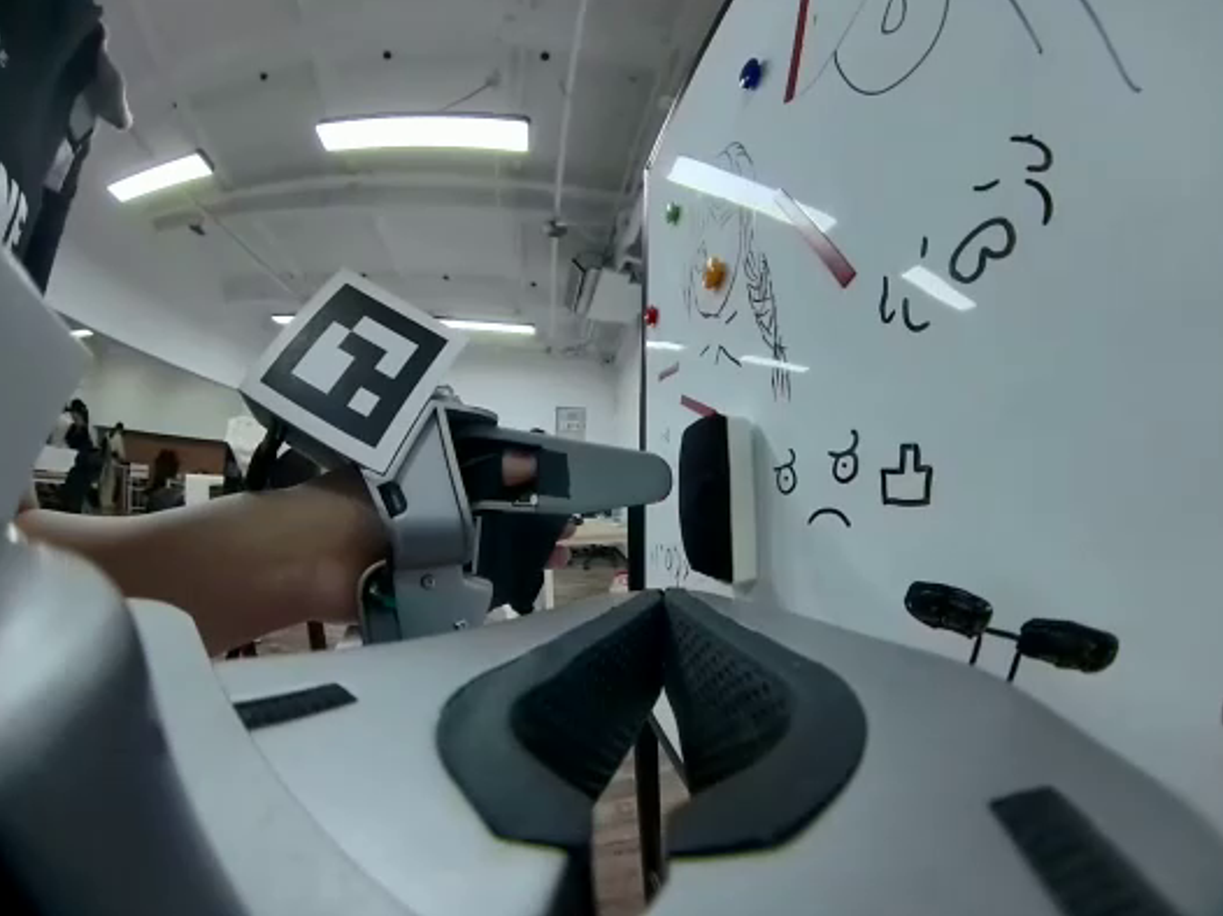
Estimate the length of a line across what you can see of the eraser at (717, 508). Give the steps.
Actual span ~ 11.0 cm
Edges: (717, 414), (717, 580)
Span in pixels = 580 - 414 = 166 px
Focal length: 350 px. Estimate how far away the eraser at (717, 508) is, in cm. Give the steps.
Depth = focal length * actual span / span in pixels = 350 * 11.0 / 166 = 23.2 cm
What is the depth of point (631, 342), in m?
4.243
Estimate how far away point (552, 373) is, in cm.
460.1
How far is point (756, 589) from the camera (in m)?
0.219
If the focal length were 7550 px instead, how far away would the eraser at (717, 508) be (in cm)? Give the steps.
Depth = focal length * actual span / span in pixels = 7550 * 11.0 / 166 = 500.3 cm
